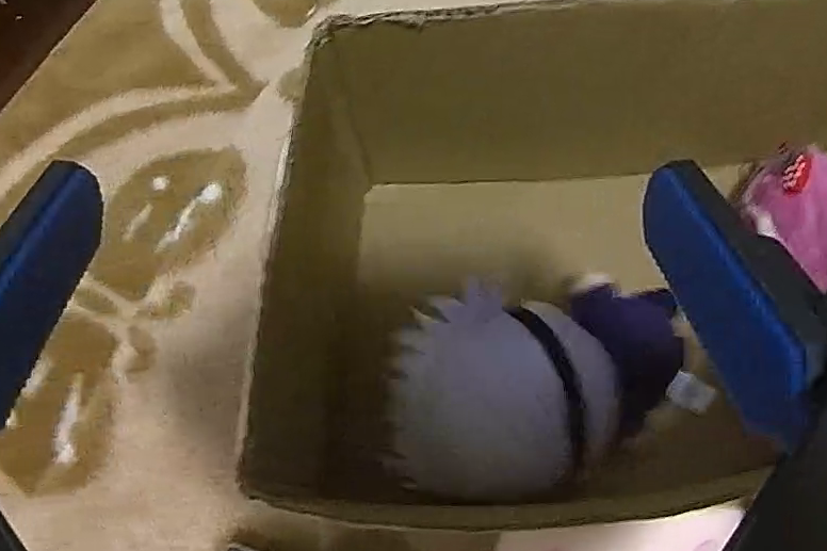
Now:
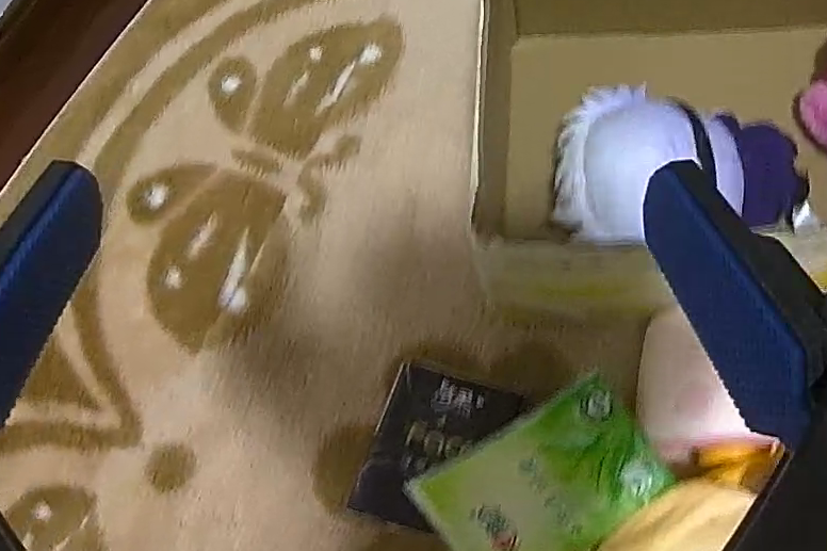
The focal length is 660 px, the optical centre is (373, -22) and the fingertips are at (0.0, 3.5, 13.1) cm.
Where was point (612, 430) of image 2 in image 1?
out of view
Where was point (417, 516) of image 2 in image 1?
out of view
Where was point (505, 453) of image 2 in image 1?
out of view
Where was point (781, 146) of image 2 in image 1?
[670, 323]
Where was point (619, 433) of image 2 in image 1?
out of view
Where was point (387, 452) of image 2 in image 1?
out of view
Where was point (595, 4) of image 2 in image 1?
[458, 154]
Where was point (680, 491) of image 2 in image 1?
out of view
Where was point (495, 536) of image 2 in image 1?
out of view
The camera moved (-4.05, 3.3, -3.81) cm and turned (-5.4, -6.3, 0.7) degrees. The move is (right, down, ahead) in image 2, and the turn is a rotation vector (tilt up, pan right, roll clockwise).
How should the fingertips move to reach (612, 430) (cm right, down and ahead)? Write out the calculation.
In image 1: out of view, so can't triangulate
Depth by eye ≈ 16.8 cm
Right of the camera ≈ 7.8 cm
Down from the camera ≈ 14.8 cm
Offset = (right, down, depth) − fingertips = (7.8, 14.8, 16.8) − (0.0, 3.5, 13.1) = (7.8, 11.3, 3.7) cm
Would the fingertips close on that exact spot? no
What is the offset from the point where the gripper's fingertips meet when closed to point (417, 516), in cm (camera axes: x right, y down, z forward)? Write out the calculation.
In image 1: out of view, so can't triangulate
Depth by eye ≈ 17.0 cm
Right of the camera ≈ 1.5 cm
Down from the camera ≈ 18.5 cm
Offset = (right, down, depth) − fingertips = (1.5, 18.5, 17.0) − (0.0, 3.5, 13.1) = (1.5, 15.0, 3.9) cm
Would the fingertips close on that exact spot? no
